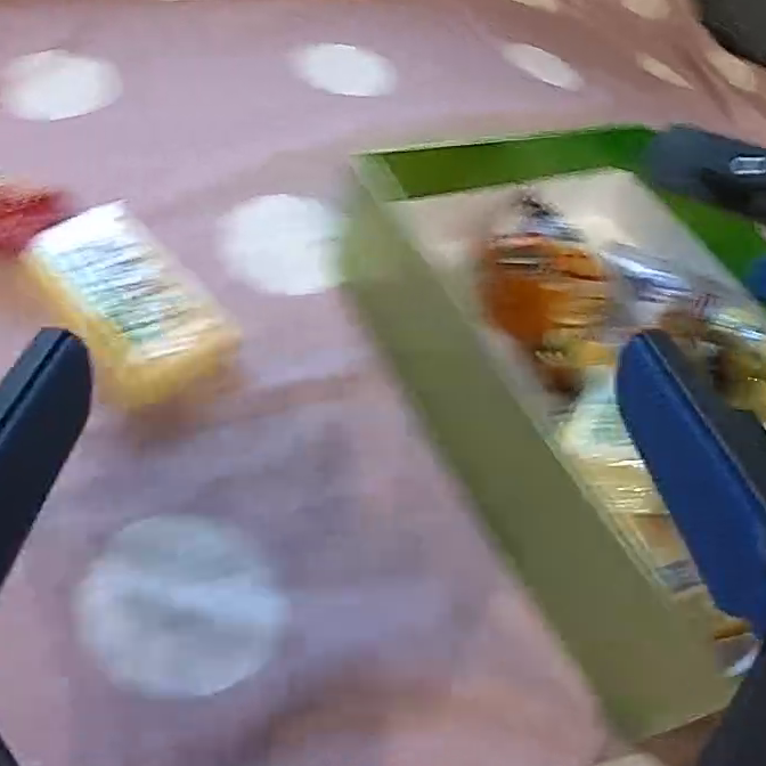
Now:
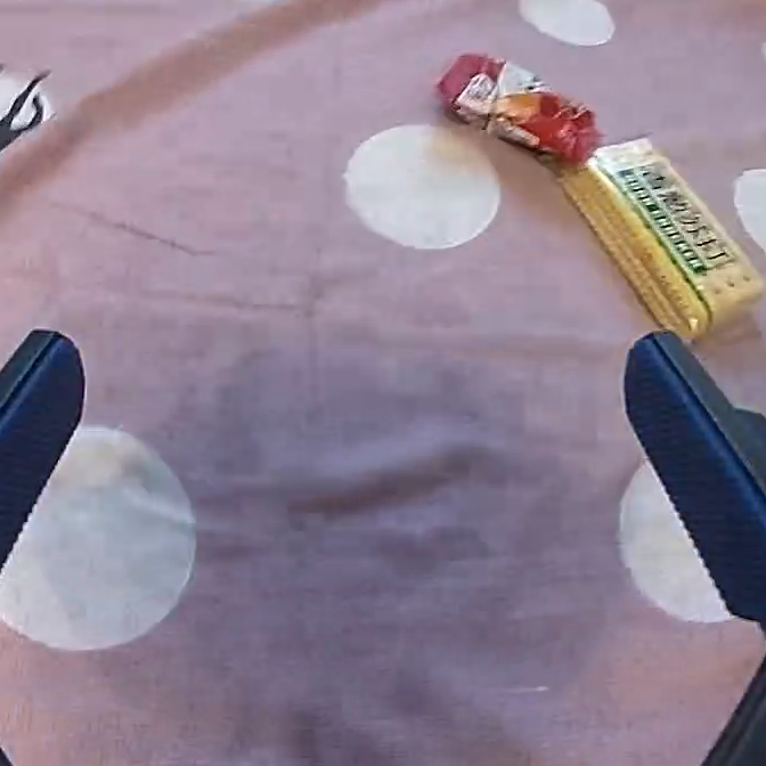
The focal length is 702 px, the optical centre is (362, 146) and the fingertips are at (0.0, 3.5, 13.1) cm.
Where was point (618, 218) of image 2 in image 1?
[67, 299]
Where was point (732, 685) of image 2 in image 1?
[258, 745]
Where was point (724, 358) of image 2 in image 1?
[193, 420]
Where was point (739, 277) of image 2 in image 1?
[205, 330]
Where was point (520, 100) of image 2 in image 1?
out of view
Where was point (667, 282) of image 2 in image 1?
[115, 354]
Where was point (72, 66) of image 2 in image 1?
out of view
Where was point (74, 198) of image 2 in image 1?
out of view
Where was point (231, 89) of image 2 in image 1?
out of view
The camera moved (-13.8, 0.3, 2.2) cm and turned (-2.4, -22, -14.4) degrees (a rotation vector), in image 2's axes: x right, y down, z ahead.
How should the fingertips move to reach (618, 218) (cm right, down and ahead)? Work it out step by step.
In image 1: (67, 299)
Lens distortion: too large to triangulate
Depth ≈ 29.1 cm
Right of the camera ≈ 11.2 cm
Down from the camera ≈ 3.1 cm
Offset = (right, down, depth) − fingertips = (11.2, 3.1, 29.1) − (0.0, 3.5, 13.1) = (11.2, -0.4, 16.0) cm
Is that point where the fingertips would close? no
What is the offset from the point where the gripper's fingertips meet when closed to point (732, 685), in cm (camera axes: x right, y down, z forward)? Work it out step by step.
In image 1: (258, 745)
Lens distortion: too large to triangulate
Depth ≈ 15.4 cm
Right of the camera ≈ 12.1 cm
Down from the camera ≈ 17.7 cm
Offset = (right, down, depth) − fingertips = (12.1, 17.7, 15.4) − (0.0, 3.5, 13.1) = (12.1, 14.2, 2.3) cm
Is that point where the fingertips would close? no
